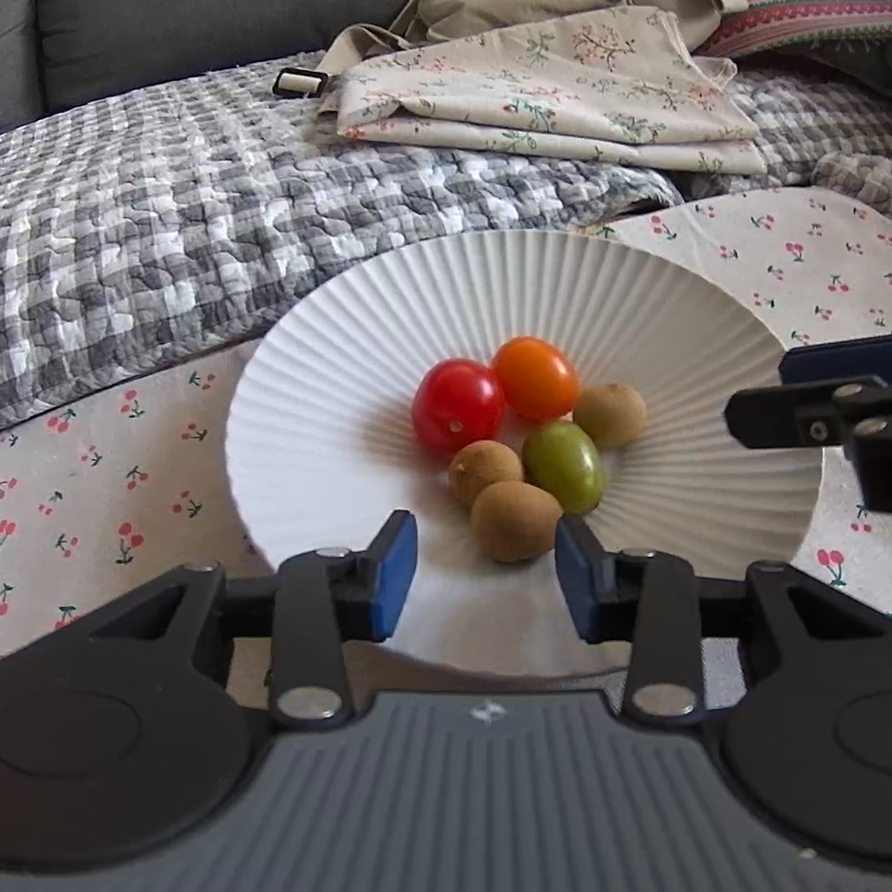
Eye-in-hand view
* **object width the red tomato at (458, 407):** 35 mm
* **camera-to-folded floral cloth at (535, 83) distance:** 440 mm
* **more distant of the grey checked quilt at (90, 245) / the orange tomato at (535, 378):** the grey checked quilt
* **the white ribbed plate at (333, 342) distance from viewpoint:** 243 mm
